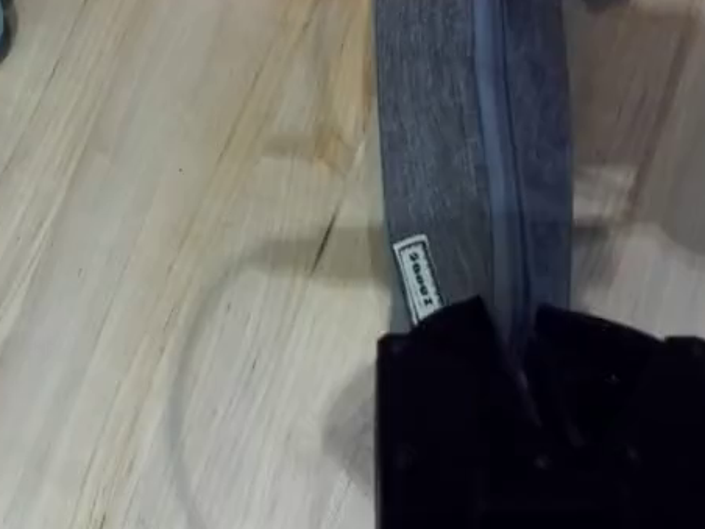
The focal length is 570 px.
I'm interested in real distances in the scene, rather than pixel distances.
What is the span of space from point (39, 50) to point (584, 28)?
28.5 centimetres

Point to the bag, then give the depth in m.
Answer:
(457,153), 0.204 m

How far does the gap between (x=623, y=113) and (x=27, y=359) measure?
1.051 feet

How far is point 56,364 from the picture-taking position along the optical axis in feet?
0.958

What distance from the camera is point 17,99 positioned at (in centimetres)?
31.2

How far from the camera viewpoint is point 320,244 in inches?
11.08

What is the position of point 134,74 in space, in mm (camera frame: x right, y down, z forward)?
(-114, -100, 305)

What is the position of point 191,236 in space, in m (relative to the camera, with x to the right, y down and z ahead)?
(-0.081, -0.014, 0.291)

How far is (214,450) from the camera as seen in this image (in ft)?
0.908

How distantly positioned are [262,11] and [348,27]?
4.7cm

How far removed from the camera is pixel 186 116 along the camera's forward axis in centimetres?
29.8

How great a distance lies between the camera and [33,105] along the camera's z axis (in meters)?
0.310

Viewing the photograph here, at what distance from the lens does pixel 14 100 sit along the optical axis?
312 millimetres

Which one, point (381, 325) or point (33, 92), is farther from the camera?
point (33, 92)

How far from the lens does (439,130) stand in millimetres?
209

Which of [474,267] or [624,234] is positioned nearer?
[474,267]

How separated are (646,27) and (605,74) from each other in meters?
0.031

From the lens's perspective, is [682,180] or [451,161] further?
[682,180]
